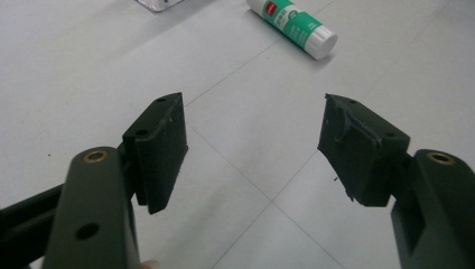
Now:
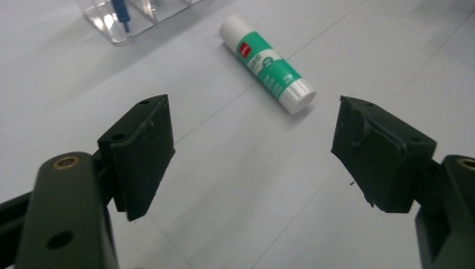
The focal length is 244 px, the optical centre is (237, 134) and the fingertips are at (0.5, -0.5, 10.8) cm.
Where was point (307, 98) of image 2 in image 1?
[330, 40]
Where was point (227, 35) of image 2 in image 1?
[253, 1]
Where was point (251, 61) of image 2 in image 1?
[277, 16]
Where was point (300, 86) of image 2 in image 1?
[324, 30]
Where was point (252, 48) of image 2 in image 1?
[278, 5]
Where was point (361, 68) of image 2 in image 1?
[373, 25]
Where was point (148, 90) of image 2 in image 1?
[187, 45]
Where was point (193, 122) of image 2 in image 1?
[229, 68]
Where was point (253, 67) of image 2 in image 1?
[279, 22]
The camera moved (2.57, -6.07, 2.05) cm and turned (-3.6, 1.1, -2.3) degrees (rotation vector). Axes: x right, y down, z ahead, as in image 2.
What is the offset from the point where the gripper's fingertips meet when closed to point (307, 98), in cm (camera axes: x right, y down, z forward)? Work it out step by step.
In image 1: (330, 40)
Lens distortion: small
With the camera's turn undone = (330, 40) rotated by (3.6, -1.1, 2.3) degrees = (331, 27)
Shift in y = 27 - 98 = -71 px
Pixels from centre = 27 - 134 = -107 px
Depth = (focal length × move down - pixels from centre × move ahead) / shift = (244 × (-6.07) - (-107) × 2.05) / (-71) = (-1481.08 - (-219.35)) / (-71) = -1261.73 / (-71) = 17.8 cm
Right of the camera = (x - centre x) × depth / focal length = (307 - 237) × 17.8 / 244 = 5.1 cm
Down from the camera = (y - centre y) × depth / focal length = (98 - 134) × 17.8 / 244 = -2.6 cm
From the fingertips = (right, down, depth) - fingertips = (5.1, -2.6, 17.8) - (0.5, -0.5, 10.8) = (4.6, -2.1, 7.0) cm
Between the fingers? no
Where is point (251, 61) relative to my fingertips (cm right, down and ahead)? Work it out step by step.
In image 1: (277, 16)
Lens distortion: small
With the camera's turn undone = (277, 16) rotated by (3.6, -1.1, 2.3) degrees = (279, -1)
Shift in y = -1 - 61 = -62 px
Pixels from centre = -1 - 134 = -135 px
Depth = (focal length × move down - pixels from centre × move ahead) / shift = (244 × (-6.07) - (-135) × 2.05) / (-62) = (-1481.08 - (-276.75)) / (-62) = -1204.33 / (-62) = 19.4 cm
Right of the camera = (x - centre x) × depth / focal length = (251 - 237) × 19.4 / 244 = 1.1 cm
Down from the camera = (y - centre y) × depth / focal length = (61 - 134) × 19.4 / 244 = -5.8 cm
From the fingertips = (right, down, depth) - fingertips = (1.1, -5.8, 19.4) - (0.5, -0.5, 10.8) = (0.6, -5.3, 8.6) cm
Between the fingers? no
